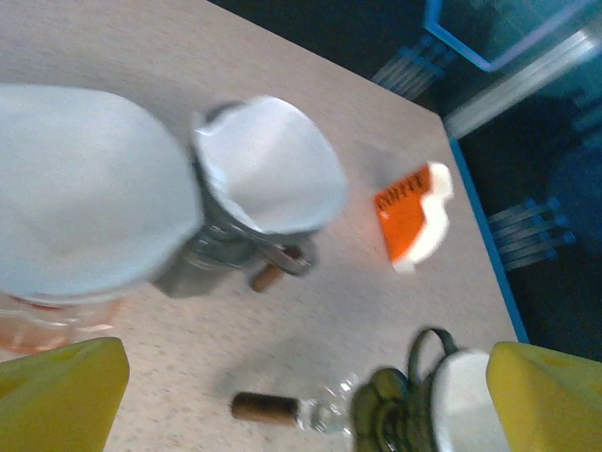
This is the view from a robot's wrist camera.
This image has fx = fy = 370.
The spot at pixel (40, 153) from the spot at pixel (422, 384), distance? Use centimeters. 25.2
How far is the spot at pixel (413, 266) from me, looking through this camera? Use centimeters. 58.0
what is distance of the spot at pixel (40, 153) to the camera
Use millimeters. 160
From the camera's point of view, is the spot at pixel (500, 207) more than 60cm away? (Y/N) Y
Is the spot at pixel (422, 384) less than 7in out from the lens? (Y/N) N
